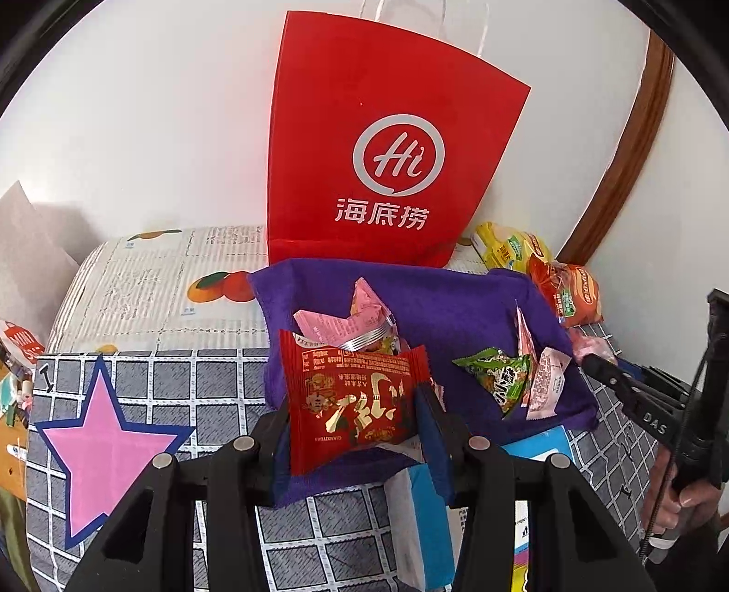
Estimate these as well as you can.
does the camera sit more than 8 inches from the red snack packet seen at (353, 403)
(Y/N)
N

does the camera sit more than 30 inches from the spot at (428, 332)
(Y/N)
N

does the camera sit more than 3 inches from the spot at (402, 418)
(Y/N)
Y

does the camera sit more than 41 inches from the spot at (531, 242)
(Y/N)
N

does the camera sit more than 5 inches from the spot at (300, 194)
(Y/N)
Y

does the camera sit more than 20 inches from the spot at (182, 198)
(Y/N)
N

